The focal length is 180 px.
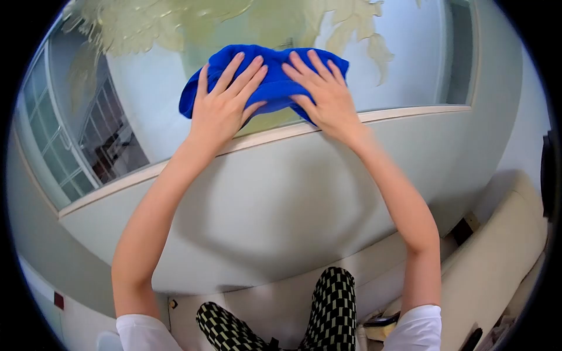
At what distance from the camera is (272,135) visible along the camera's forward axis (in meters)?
0.316

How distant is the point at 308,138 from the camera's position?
0.330 metres

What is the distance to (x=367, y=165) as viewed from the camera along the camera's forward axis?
0.850 ft

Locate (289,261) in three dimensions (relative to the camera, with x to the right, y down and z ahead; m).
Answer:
(0.031, 0.362, 0.713)

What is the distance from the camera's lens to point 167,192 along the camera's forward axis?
0.657 ft

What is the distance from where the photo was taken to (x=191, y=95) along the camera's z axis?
0.727ft

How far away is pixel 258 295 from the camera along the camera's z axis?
0.775 m

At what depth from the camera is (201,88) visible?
0.221 meters

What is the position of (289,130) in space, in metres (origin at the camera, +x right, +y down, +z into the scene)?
(0.013, -0.082, 0.319)

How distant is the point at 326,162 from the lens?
372 mm

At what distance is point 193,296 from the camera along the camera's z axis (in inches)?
29.16

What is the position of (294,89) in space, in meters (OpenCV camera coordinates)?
(0.019, -0.128, 0.243)
